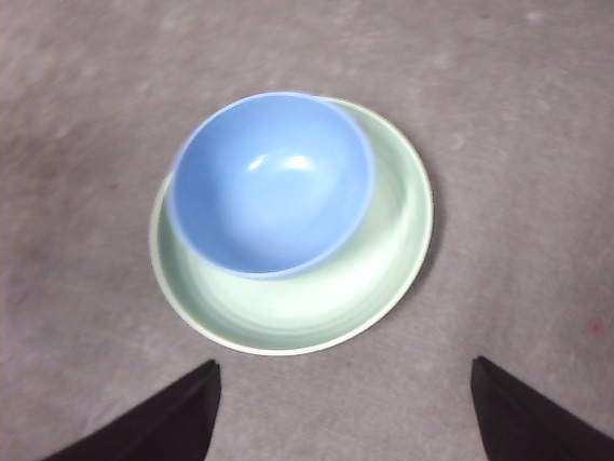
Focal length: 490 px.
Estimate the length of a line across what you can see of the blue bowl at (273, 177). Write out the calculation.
True size: about 13.7 cm
Opposite edges: (209, 261), (334, 106)
Apparent size = sqrt((334 - 209)^2 + (261 - 106)^2) = 199 px
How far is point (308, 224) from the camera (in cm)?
37.0
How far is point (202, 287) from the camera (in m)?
0.356
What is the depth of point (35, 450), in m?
0.333
